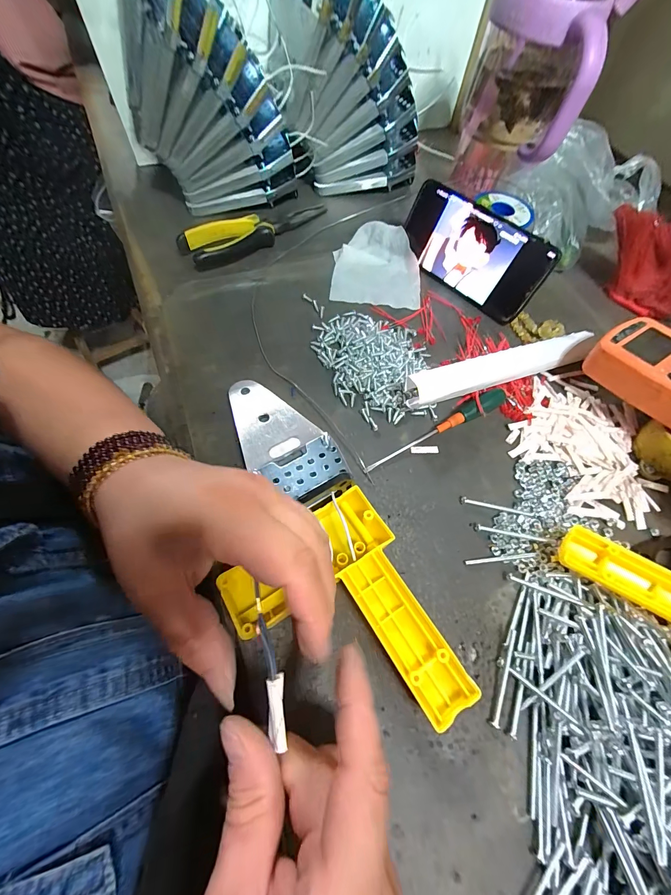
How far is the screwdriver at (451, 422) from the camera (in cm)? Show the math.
Opposite edges: (366, 467), (506, 396)
True size parallel to the image plane: about 13.4 cm
Size in the image = sqrt((506 - 366)^2 + (467 - 396)^2) = 157 px
Focal length: about 340 px
Distance from the camera = focal length * true size / size in the image = 340 * 13.4 / 157 = 29.0 cm
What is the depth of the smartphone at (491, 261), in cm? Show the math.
Opposite edges: (406, 217), (537, 291)
True size parallel to the image plane: about 16.0 cm
Size in the image = sqrt((537 - 406)^2 + (291 - 217)^2) = 150 px
Distance from the camera = focal length * true size / size in the image = 340 * 16.0 / 150 = 36.3 cm
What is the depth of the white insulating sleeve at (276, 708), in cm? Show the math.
Opposite edges: (274, 676), (279, 754)
True size parallel to the image plane: about 3.3 cm
Size in the image = sqrt((279 - 274)^2 + (754 - 676)^2) = 78 px
Distance from the camera = focal length * true size / size in the image = 340 * 3.3 / 78 = 14.4 cm
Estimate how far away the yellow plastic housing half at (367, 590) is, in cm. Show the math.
Opposite edges: (314, 511), (456, 717)
True size parallel to the image plane: about 16.2 cm
Size in the image = sqrt((456 - 314)^2 + (717 - 511)^2) = 250 px
Distance from the camera = focal length * true size / size in the image = 340 * 16.2 / 250 = 22.0 cm
